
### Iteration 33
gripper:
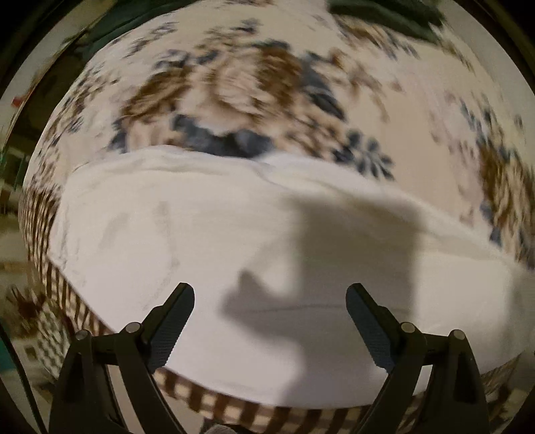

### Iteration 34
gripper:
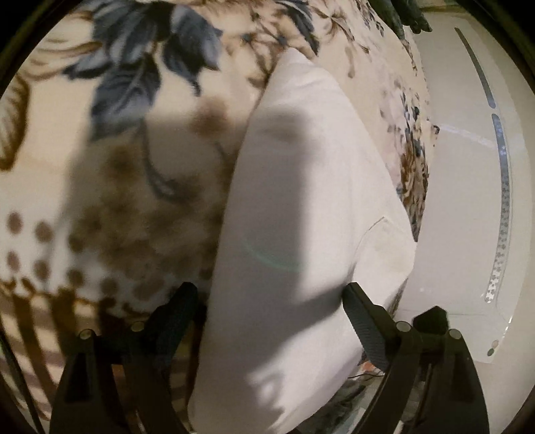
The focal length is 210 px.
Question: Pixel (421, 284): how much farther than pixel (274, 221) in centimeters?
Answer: About 42.2 cm

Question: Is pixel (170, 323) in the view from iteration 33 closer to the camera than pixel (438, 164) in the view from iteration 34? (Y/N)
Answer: Y

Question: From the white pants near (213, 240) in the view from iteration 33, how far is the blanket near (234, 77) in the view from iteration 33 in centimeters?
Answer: About 25.3 cm

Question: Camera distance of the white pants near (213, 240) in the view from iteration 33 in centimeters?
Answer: About 22.9 cm

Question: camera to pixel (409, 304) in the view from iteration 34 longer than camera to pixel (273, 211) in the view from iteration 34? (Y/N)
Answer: Y

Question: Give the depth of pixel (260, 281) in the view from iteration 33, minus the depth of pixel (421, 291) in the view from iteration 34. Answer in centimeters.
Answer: -30.7 cm

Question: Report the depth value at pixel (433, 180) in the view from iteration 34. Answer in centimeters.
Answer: About 53.1 cm

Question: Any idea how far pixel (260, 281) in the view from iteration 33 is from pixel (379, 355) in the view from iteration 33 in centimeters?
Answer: About 15.8 cm

